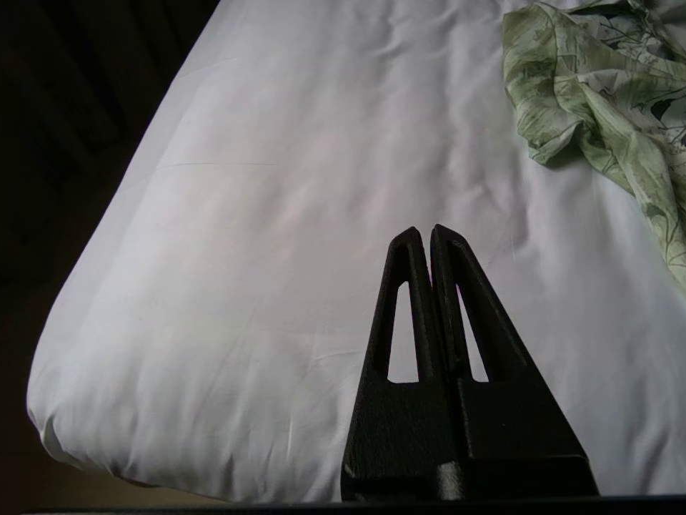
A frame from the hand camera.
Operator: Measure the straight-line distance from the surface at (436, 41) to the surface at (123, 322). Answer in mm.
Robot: The distance is about 428 mm.
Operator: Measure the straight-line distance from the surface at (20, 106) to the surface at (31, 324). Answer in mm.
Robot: The distance is about 497 mm.
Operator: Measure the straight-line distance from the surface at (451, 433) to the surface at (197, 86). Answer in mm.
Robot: The distance is about 446 mm.
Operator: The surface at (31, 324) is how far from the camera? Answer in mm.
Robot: About 1108 mm.
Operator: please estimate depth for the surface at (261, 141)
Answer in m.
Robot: Depth: 0.399 m.
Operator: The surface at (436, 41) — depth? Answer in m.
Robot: Estimated at 0.512 m.
